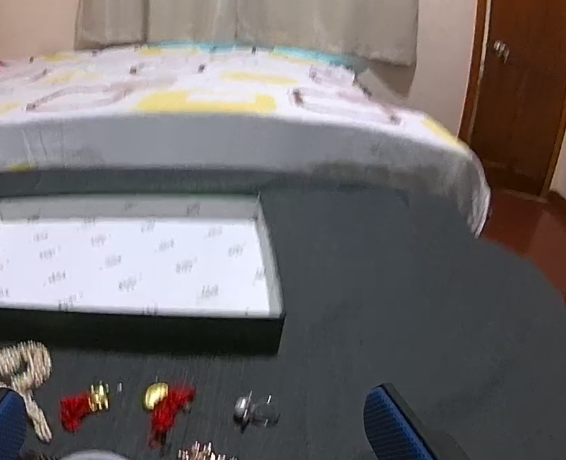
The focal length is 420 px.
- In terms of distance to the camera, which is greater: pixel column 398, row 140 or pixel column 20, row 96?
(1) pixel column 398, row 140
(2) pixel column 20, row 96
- (2) pixel column 20, row 96
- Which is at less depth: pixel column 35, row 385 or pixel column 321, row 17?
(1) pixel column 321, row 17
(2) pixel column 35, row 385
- (2) pixel column 35, row 385
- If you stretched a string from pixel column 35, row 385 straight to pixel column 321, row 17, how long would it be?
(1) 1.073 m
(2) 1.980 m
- (2) 1.980 m
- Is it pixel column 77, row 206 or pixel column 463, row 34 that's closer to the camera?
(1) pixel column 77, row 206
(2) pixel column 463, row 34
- (1) pixel column 77, row 206
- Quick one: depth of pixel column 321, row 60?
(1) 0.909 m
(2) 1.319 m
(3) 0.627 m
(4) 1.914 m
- (4) 1.914 m
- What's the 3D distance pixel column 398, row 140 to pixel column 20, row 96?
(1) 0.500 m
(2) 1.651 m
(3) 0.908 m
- (3) 0.908 m
